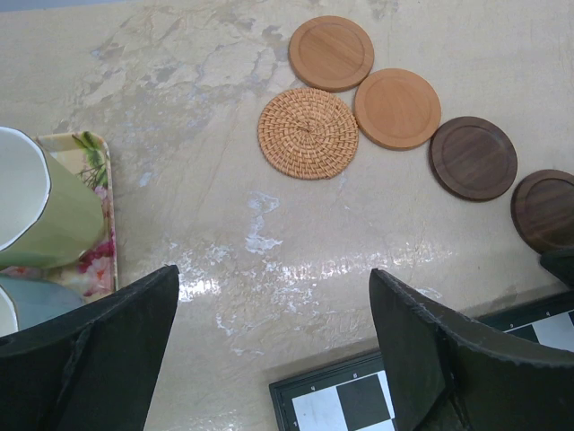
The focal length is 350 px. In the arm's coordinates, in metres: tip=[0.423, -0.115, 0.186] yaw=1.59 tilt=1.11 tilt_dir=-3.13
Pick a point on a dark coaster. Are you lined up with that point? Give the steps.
Dark coaster: pixel (471, 153)
Spot straight below the gripper: (276, 296)
Gap right in the image ≈ 0.193 m
Gap up in the image ≈ 0.139 m
Image right, in the arm's axes = (cos(yaw), sin(yaw)) = (cos(1.59), sin(1.59)) = (-0.019, 1.000)
Image up, in the arm's axes = (-sin(yaw), cos(yaw)) = (-1.000, -0.019)
Move = gap right × image right + gap up × image up = 0.193 × (-0.019, 1.000) + 0.139 × (-1.000, -0.019) = (-0.143, 0.190) m
Target = tip + move = (0.423, -0.115) + (-0.143, 0.190) = (0.280, 0.075) m
Length of the move = √((-0.143)² + 0.190²) = 0.238 m
Lined up (within 0.02 m)? 0.238 ≥ 0.02, so no
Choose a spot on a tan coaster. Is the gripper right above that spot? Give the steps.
Tan coaster: pixel (308, 132)
Spot straight below the gripper: (276, 296)
Gap right in the image ≈ 0.029 m
Gap up in the image ≈ 0.157 m
Image right, in the arm's axes = (cos(yaw), sin(yaw)) = (cos(1.59), sin(1.59)) = (-0.019, 1.000)
Image up, in the arm's axes = (-sin(yaw), cos(yaw)) = (-1.000, -0.019)
Move = gap right × image right + gap up × image up = 0.029 × (-0.019, 1.000) + 0.157 × (-1.000, -0.019) = (-0.158, 0.026) m
Target = tip + move = (0.423, -0.115) + (-0.158, 0.026) = (0.265, -0.089) m
Length of the move = √((-0.158)² + 0.026²) = 0.160 m
Lined up (within 0.02 m)? 0.160 ≥ 0.02, so no
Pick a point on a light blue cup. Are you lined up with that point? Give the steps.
Light blue cup: pixel (30, 303)
Spot straight below the gripper: (276, 296)
Gap right in the image ≈ -0.147 m
Gap up in the image ≈ -0.010 m
Image right, in the arm's axes = (cos(yaw), sin(yaw)) = (cos(1.59), sin(1.59)) = (-0.019, 1.000)
Image up, in the arm's axes = (-sin(yaw), cos(yaw)) = (-1.000, -0.019)
Move = gap right × image right + gap up × image up = -0.147 × (-0.019, 1.000) + (-0.010) × (-1.000, -0.019) = (0.013, -0.147) m
Target = tip + move = (0.423, -0.115) + (0.013, -0.147) = (0.436, -0.262) m
Length of the move = √(0.013² + (-0.147)²) = 0.148 m
Lined up (within 0.02 m)? 0.148 ≥ 0.02, so no
